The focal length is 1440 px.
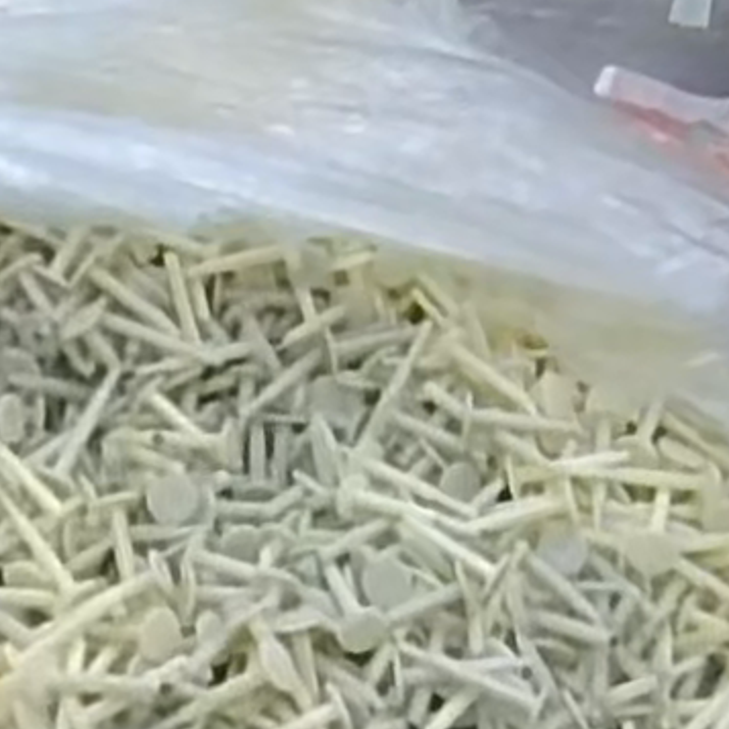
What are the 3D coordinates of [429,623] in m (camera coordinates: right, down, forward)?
(0.025, 0.098, 0.547)

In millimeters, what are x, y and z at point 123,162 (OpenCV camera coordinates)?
(-90, -77, 557)

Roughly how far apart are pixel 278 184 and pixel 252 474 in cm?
12.5

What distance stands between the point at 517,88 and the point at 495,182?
0.253ft

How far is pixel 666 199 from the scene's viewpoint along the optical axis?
1.776ft

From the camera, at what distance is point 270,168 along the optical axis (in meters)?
0.56

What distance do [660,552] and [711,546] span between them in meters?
0.04

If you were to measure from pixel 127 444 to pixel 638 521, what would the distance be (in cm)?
21.4

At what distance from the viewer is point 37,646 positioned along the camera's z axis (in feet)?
1.79

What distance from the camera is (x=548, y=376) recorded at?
0.60 metres

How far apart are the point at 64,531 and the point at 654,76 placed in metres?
0.44

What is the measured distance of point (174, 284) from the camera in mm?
625

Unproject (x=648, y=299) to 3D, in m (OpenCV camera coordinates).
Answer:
(0.112, -0.026, 0.559)

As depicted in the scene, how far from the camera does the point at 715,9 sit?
85.2cm

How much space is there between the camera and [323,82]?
57.8 centimetres

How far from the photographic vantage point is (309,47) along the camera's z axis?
596mm

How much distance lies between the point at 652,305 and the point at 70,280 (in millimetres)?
239

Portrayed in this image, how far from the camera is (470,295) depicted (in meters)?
0.62
